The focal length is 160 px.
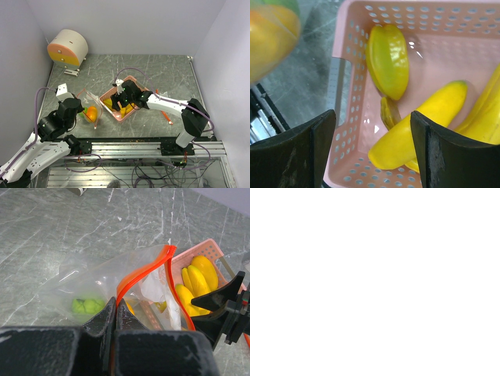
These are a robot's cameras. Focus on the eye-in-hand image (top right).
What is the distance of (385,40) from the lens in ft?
0.65

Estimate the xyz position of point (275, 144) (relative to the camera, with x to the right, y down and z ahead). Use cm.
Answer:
(-3.9, 2.0, 6.5)

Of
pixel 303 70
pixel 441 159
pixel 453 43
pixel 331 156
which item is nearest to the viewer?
pixel 441 159

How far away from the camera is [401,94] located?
0.21m

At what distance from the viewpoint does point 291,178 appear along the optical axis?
0.236 feet

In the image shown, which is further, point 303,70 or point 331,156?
point 303,70

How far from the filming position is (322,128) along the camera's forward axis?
0.365 feet

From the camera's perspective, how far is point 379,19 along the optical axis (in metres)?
0.20

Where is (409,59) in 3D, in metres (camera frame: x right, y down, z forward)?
(0.050, -0.050, 0.232)

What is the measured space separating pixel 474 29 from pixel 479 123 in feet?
0.36

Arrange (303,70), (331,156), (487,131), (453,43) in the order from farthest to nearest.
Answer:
(303,70), (453,43), (331,156), (487,131)

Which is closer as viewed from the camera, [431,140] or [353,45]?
[431,140]

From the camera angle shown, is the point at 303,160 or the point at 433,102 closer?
the point at 303,160

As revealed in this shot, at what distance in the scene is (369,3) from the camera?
16.7 cm

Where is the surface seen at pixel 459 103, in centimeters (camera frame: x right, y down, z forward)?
(9.0, 1.0, 16.9)

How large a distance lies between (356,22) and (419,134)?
0.14m

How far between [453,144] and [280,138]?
0.08 metres

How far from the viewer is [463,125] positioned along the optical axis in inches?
7.63

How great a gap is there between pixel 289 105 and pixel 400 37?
0.23 metres

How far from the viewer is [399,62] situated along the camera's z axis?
197 mm

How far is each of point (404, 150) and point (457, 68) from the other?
0.13 meters

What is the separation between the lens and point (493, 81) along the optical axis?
18.1cm

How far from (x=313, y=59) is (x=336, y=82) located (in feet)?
0.42
